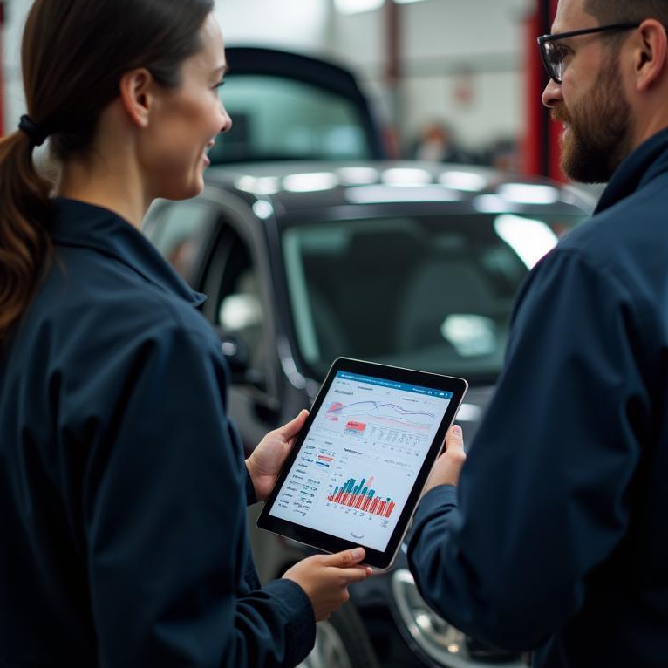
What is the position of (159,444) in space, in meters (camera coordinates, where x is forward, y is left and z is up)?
(1.09, 0.17, -0.11)

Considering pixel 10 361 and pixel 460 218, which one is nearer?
pixel 10 361

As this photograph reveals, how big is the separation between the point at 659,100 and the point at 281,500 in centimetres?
74

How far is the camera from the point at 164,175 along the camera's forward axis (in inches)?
50.8

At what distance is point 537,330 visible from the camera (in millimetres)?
1183

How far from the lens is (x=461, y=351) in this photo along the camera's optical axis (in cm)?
339

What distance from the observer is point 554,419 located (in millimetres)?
1140

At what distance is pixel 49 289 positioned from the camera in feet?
3.87

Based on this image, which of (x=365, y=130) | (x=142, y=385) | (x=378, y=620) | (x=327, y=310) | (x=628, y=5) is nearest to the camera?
(x=142, y=385)

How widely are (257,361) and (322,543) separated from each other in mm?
1891

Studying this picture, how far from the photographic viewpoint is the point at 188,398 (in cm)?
111

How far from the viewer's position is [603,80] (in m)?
1.34

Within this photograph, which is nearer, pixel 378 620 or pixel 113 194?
pixel 113 194

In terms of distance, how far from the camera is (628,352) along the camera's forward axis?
1135mm

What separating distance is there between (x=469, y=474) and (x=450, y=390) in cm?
32

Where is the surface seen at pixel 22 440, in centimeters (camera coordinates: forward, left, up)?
(114, 32, -11)

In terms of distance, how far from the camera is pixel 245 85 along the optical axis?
17.7ft

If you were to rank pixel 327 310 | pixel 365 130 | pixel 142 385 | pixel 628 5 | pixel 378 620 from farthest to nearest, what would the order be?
pixel 365 130 > pixel 327 310 > pixel 378 620 > pixel 628 5 > pixel 142 385

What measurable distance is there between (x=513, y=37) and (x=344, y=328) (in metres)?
13.2

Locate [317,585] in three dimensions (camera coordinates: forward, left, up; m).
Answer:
(1.35, 0.02, -0.31)

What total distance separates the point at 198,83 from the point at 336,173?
270 centimetres

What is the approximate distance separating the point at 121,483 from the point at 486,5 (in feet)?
53.3
